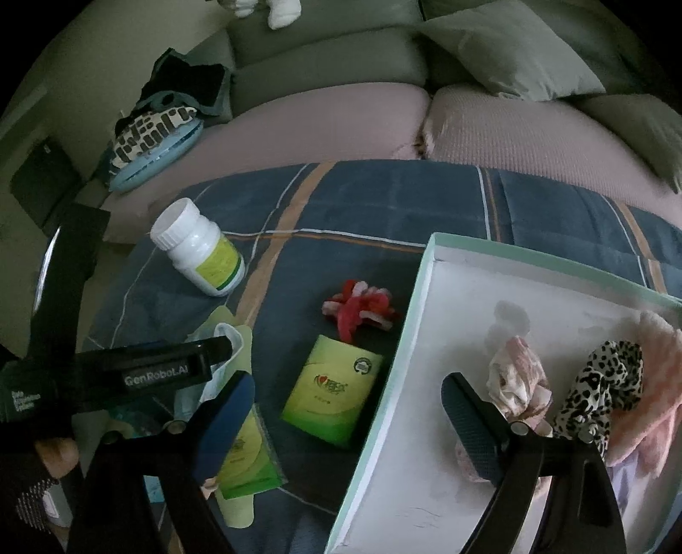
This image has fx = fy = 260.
Which is the far one, the patterned pillow @ [154, 137] or the green tissue pack @ [333, 396]?

The patterned pillow.

Now find how far the pink cloth @ [516, 379] is from the green tissue pack @ [333, 396]. Round it.

4 inches.

Distance of the pink cloth @ [516, 379] from the lens? Round it.

5 inches.

Taking depth into account, what's the distance between the patterned pillow @ [154, 137] and point [219, 405]? Round it.

41 inches.

checking depth order, point [219, 405] or point [326, 500] nearer the camera?

Point [219, 405].

Not the pixel distance, the real one: how far is point [326, 500] from point [388, 319]? Round it.

5 inches.

Compute the depth of point [382, 304] in camera coordinates. Round it.

7 inches.

Guess how far point [226, 500] is from the lens. Round it.

5 inches.

